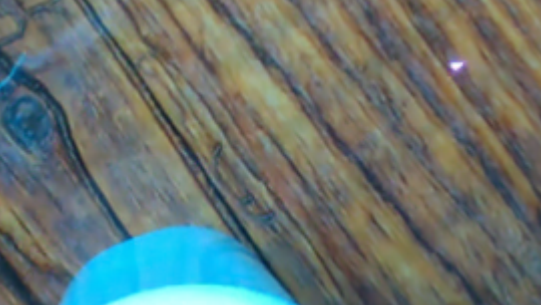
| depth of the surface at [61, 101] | 0.39 m. |
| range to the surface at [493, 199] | 0.43 m. |
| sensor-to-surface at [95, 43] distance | 0.39 m. |
